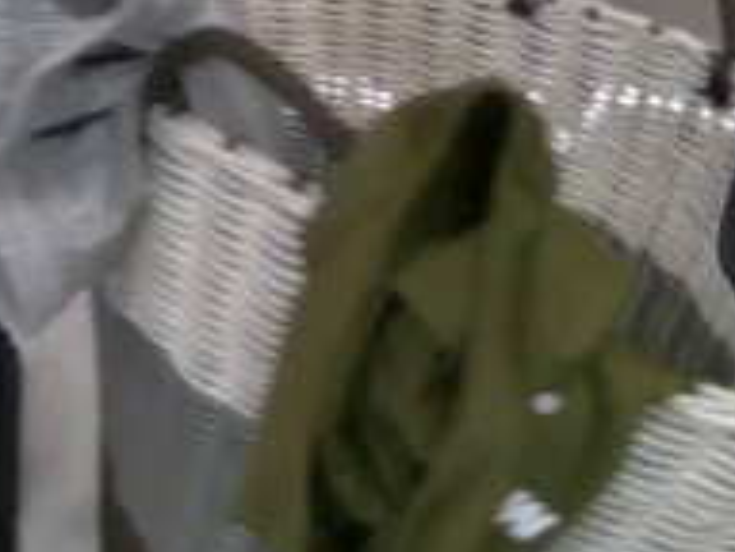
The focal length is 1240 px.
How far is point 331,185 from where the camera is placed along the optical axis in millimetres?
496

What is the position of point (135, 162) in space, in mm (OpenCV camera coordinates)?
(-109, -53, 567)

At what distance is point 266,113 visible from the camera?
0.533 metres

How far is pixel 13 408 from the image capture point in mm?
977

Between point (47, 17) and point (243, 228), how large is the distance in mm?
128

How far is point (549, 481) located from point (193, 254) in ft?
0.627

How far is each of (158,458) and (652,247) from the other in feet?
1.096

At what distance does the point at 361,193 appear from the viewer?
48.3 cm

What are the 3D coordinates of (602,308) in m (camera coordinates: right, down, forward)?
(0.087, 0.011, 0.494)

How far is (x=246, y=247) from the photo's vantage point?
56.4cm

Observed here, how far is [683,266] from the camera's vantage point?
78.1cm

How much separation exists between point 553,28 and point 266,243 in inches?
12.09

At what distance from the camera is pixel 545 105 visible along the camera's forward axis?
31.75 inches

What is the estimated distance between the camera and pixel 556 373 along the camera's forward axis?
1.623 ft

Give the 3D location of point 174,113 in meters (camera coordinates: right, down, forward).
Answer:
(-0.089, -0.075, 0.557)

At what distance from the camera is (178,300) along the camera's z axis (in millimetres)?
610

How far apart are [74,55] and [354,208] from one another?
132 millimetres
